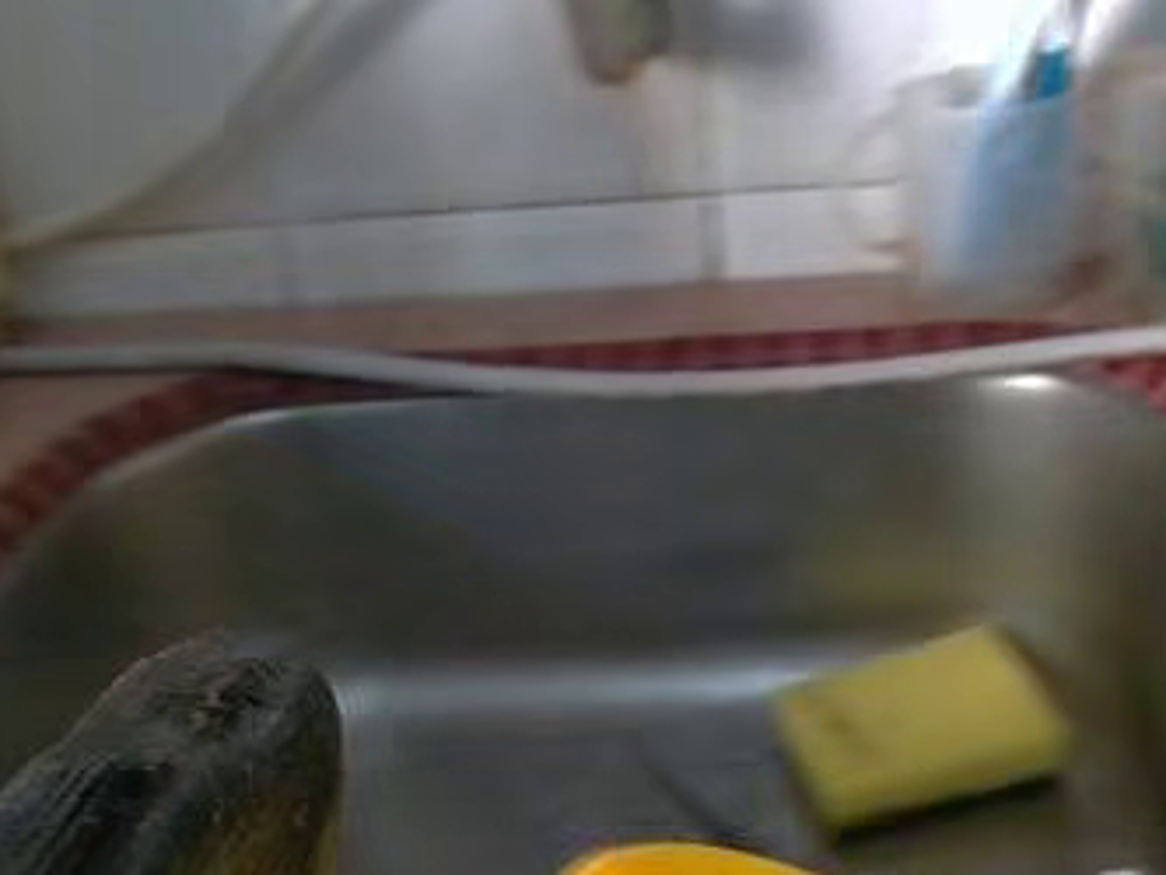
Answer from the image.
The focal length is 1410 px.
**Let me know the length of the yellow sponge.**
It comes to about 97 millimetres.

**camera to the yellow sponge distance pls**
530 millimetres from the camera.

